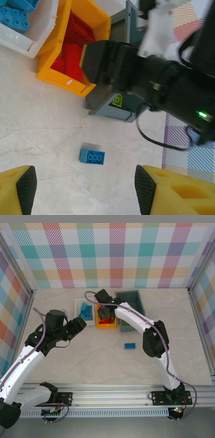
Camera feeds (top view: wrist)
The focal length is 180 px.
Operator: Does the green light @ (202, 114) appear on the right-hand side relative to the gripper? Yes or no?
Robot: Yes.
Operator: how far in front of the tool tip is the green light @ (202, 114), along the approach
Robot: 7.7 cm.
